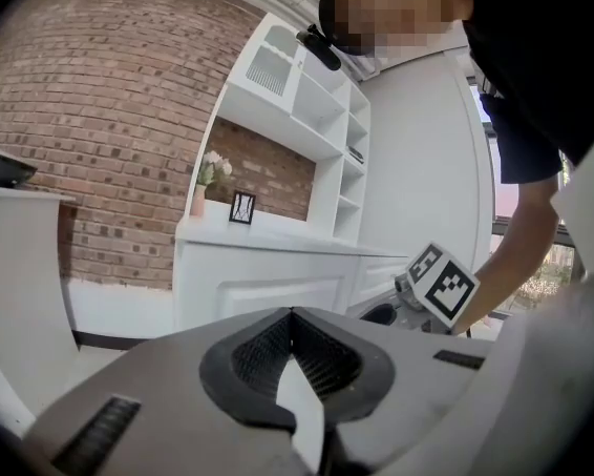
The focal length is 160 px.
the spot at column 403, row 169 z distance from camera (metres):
1.12
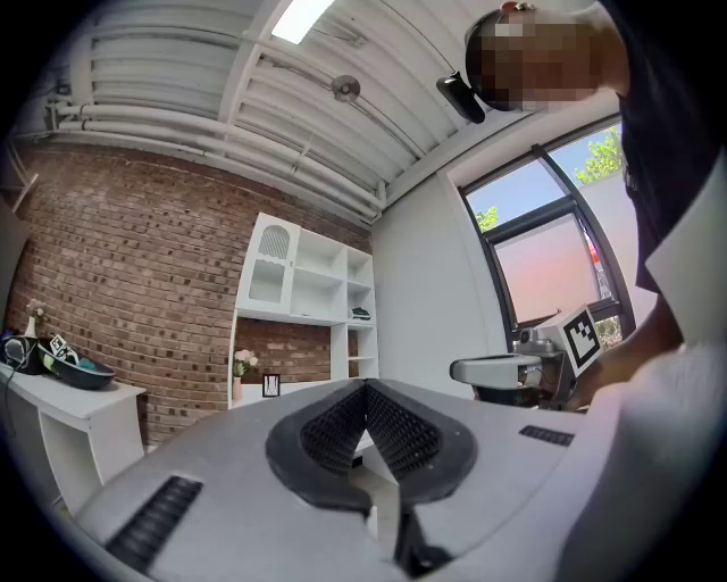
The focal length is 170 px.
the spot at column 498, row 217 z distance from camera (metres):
1.35
